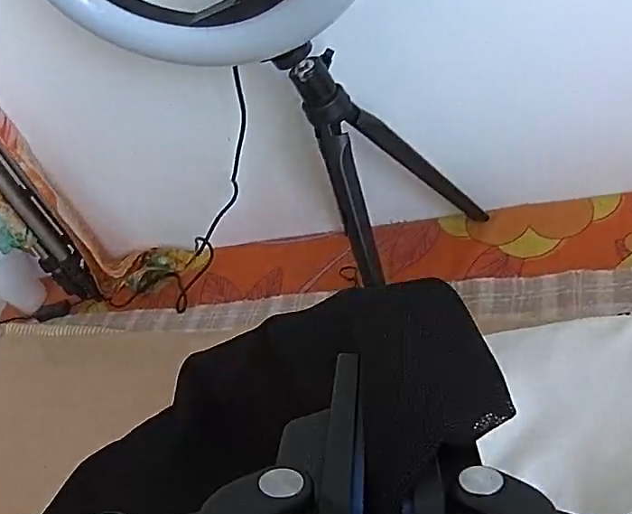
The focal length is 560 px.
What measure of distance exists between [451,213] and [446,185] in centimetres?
5.7

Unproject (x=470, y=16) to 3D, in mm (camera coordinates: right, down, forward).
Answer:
(101, -159, 336)

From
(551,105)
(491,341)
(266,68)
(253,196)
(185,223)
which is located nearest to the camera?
(491,341)

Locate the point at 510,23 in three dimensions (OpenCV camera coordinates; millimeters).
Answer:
(127, -155, 331)

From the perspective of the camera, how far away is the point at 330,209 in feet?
1.702

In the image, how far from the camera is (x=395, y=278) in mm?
465

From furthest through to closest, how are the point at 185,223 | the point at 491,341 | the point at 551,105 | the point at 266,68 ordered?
the point at 185,223
the point at 266,68
the point at 551,105
the point at 491,341

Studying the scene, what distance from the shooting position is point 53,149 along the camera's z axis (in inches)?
22.13

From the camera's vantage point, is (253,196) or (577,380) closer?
(577,380)

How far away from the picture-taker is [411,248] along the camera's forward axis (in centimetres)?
48.0

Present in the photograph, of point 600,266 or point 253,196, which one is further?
point 253,196

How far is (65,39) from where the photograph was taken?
43.8cm

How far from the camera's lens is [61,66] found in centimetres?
46.6

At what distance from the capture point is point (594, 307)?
0.350 metres

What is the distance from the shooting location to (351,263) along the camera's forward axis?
19.81 inches

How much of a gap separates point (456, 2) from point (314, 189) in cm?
22.3

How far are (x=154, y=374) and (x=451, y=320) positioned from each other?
43.5 cm

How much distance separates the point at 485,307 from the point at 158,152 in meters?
0.336

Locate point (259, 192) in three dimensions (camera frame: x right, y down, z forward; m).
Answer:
(-0.054, -0.061, 0.528)

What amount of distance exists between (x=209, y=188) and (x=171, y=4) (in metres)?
0.199

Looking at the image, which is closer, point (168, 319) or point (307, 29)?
point (307, 29)

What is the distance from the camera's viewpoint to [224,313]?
526 mm

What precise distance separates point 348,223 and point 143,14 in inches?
7.99
